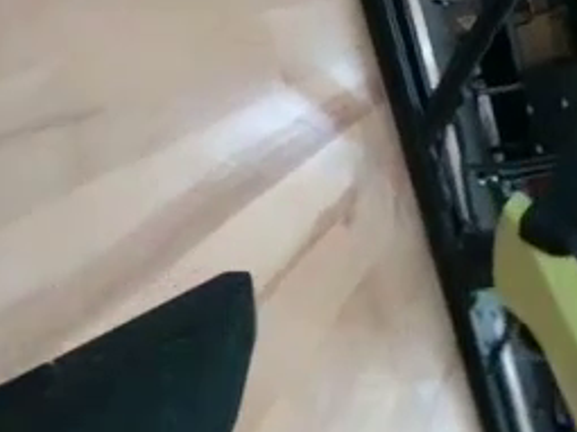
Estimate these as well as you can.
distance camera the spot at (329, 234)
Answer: 0.468 m.
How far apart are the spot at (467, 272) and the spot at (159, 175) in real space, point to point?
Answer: 0.386 m.
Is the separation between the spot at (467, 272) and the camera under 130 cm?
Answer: Yes.
